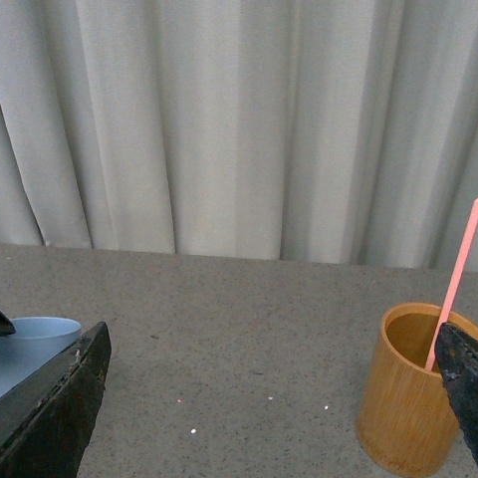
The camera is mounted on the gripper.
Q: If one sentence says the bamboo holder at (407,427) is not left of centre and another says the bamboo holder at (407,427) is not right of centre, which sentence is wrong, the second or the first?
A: the second
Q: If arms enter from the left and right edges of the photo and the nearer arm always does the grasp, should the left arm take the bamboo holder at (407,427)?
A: no
